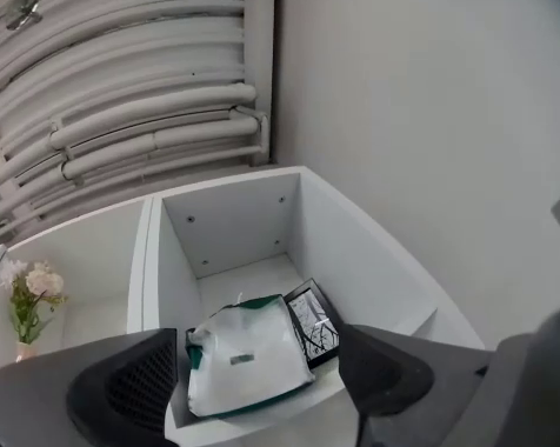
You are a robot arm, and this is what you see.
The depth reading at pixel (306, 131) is 839 mm.
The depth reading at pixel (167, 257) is 227 mm.
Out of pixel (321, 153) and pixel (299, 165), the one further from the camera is pixel (299, 165).
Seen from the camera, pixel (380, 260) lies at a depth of 217 mm.
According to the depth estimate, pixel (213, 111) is 1056 mm from the camera.
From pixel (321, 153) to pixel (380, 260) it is 683 mm.
